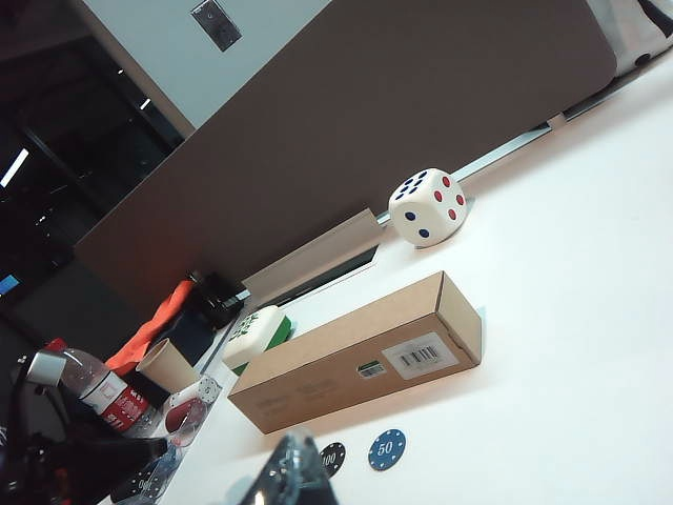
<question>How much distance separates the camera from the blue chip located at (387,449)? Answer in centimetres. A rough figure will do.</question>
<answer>41cm</answer>
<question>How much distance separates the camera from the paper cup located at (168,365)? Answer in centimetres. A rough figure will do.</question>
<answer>85cm</answer>
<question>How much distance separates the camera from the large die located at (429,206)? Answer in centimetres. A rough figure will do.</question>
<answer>64cm</answer>
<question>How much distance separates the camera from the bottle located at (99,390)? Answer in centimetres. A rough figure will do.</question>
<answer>79cm</answer>
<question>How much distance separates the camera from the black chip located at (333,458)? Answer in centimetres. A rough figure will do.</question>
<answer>45cm</answer>
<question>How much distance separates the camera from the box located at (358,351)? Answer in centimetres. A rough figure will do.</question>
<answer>45cm</answer>
